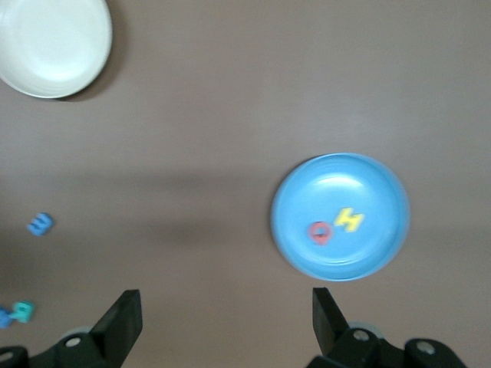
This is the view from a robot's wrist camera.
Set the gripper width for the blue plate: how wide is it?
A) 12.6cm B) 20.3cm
B)
